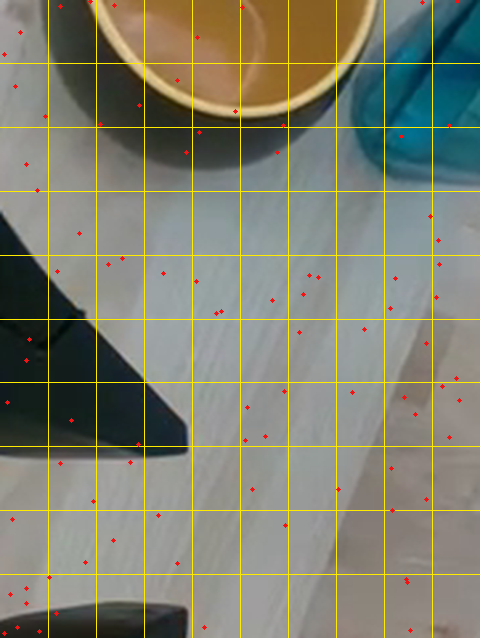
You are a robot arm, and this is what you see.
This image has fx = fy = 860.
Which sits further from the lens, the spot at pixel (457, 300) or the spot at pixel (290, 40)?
spot at pixel (457, 300)
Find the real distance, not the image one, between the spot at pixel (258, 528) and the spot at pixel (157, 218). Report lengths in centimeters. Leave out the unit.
14.3
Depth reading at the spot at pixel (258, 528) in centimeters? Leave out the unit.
38.5
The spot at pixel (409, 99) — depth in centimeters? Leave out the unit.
31.2
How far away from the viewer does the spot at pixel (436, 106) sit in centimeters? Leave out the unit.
29.0
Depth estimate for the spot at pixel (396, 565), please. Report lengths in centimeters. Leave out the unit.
45.2
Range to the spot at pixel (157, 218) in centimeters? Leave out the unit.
36.7
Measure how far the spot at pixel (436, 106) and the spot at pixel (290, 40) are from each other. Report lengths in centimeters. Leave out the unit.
6.7
